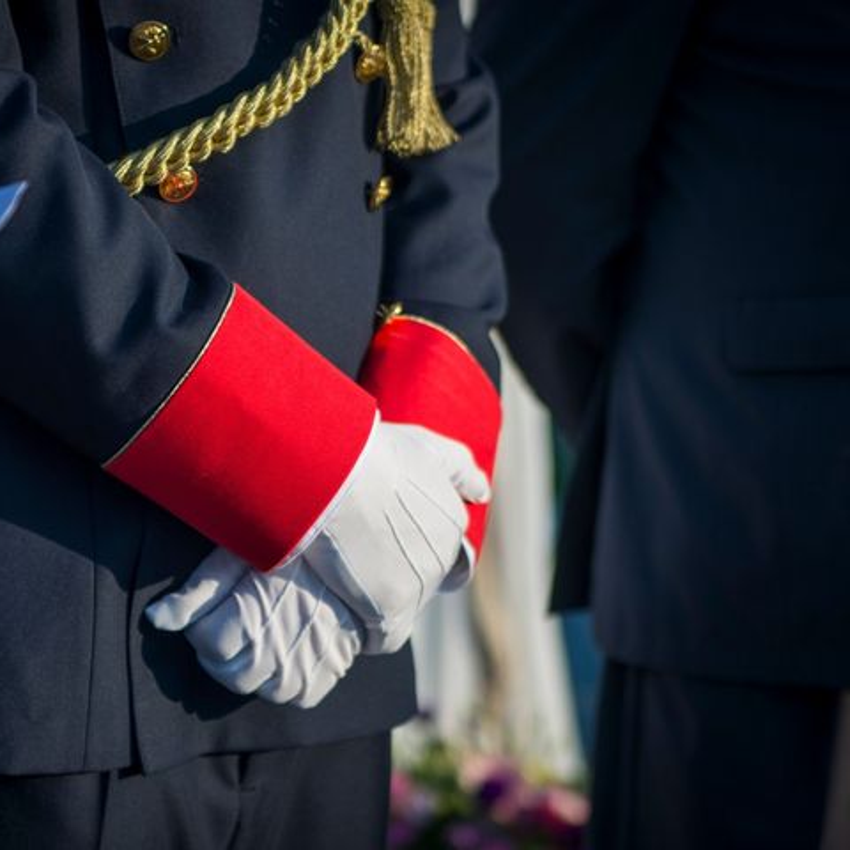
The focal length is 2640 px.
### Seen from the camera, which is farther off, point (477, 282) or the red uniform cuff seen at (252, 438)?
point (477, 282)

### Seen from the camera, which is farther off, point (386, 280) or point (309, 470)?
point (386, 280)

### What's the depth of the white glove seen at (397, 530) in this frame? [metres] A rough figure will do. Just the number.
1.5

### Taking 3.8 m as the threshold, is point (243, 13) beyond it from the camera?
No.

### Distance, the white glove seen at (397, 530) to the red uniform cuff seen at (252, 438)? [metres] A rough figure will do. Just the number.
0.1

